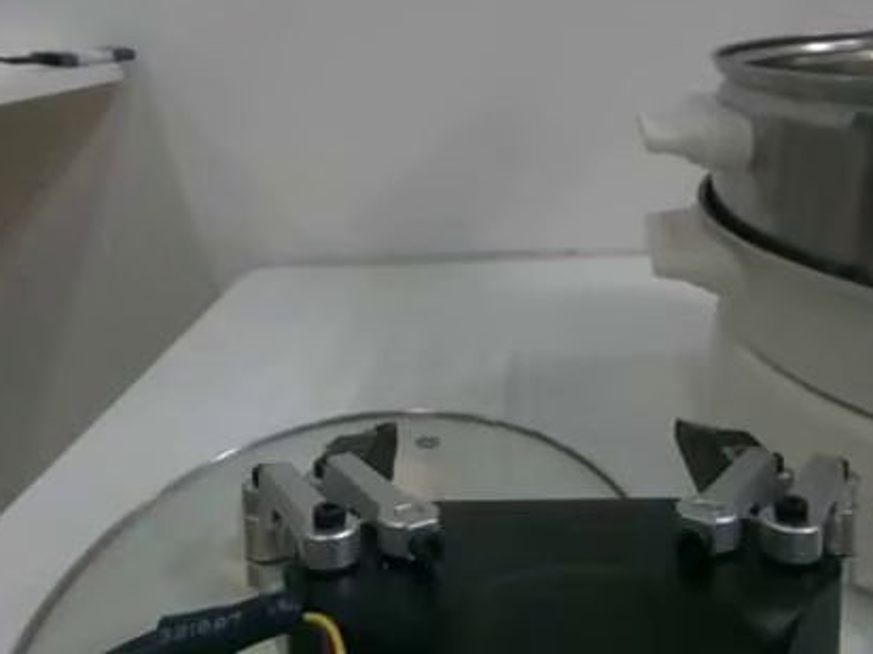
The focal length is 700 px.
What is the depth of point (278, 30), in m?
0.657
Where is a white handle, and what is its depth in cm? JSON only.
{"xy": [700, 130], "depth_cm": 30.8}
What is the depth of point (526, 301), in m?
0.611
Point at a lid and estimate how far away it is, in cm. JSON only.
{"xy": [164, 566], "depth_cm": 34.2}
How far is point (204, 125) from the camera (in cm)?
69.4
